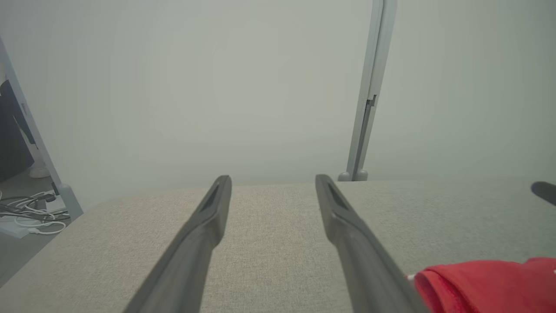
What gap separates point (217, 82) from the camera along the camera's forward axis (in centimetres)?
60.4

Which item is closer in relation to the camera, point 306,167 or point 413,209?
point 413,209

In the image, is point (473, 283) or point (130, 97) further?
point (130, 97)

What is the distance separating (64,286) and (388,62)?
2.743 ft

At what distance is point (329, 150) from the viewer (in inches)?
28.60

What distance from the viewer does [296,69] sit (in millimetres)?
609

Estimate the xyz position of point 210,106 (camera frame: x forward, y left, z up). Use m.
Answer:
(0.629, 0.205, 0.175)

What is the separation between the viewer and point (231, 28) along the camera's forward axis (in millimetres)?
552

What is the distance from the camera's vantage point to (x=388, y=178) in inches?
31.60

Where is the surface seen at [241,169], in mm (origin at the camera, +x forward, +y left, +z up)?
(725, 127, -15)

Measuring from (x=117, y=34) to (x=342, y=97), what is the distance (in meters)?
0.639

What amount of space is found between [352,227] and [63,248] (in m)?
0.417

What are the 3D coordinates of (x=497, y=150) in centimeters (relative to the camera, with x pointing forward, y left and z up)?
(77.8, -83.6, 5.6)

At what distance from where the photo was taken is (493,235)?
0.959ft

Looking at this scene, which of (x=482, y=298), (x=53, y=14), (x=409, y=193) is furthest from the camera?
(x=53, y=14)

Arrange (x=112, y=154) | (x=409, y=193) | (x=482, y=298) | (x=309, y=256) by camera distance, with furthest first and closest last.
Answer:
(x=112, y=154), (x=409, y=193), (x=309, y=256), (x=482, y=298)

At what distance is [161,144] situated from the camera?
2.174 ft

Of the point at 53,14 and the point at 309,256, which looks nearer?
the point at 309,256

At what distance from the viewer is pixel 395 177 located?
799mm

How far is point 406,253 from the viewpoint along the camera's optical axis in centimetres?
26.5

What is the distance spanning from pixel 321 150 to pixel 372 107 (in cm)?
21.2

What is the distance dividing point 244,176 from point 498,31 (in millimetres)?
916

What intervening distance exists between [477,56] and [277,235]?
831 millimetres
